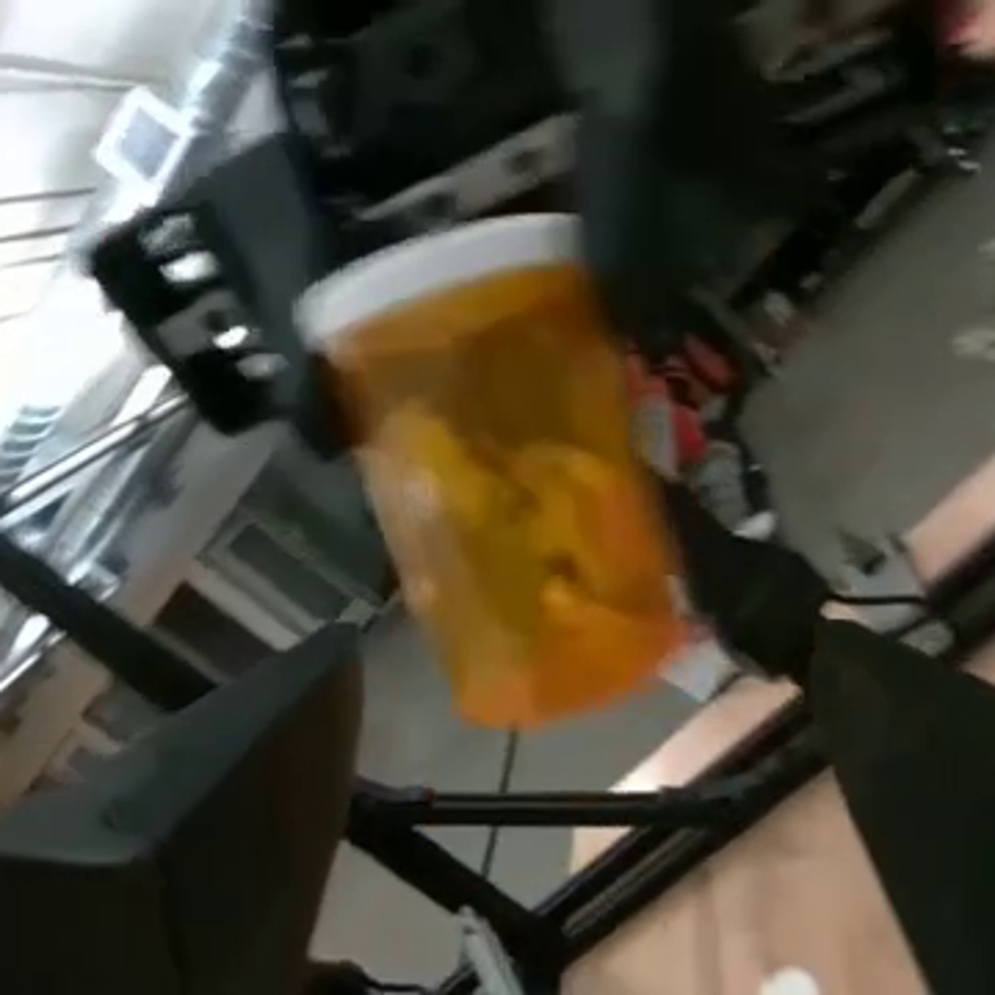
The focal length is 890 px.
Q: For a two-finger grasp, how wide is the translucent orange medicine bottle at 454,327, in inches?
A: ~1.5 inches
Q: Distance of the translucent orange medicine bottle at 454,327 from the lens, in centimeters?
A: ~12.1 centimeters
